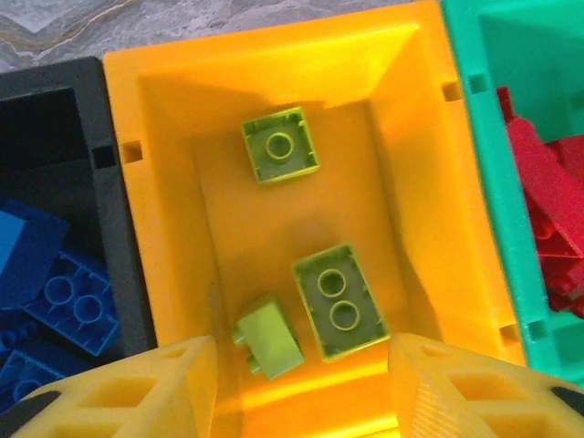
Kindly provide the distance between the point at (530, 151) and the orange-yellow bin at (164, 228). I need it in cm. Just the number.
Answer: 14.7
What distance separates the point at (64, 262) from the point at (446, 109) in cm? Just the number.
Answer: 18.4
Does the orange-yellow bin at (164, 228) fall at a range of less than 30 centimeters from the camera? (yes/no)
Answer: Yes.
Which one is more in the foreground, the point at (376, 388) or the point at (446, 109)?
Answer: point at (446, 109)
Along the viewing direction, how far away is the point at (339, 42) in cm? Just the number.
Answer: 12.9
